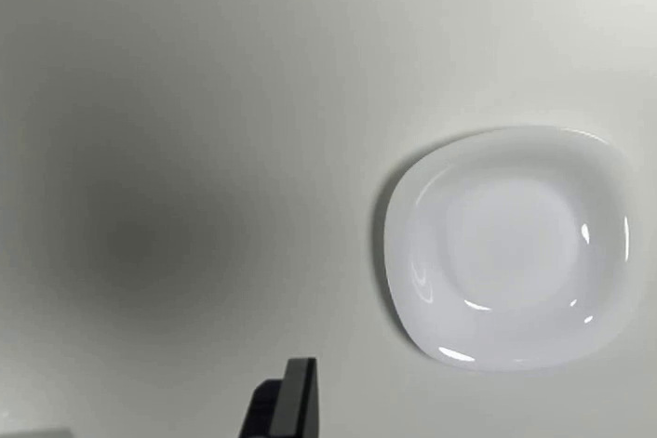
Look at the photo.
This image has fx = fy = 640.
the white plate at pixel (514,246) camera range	0.561 metres.
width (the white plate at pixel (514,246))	0.213 metres.
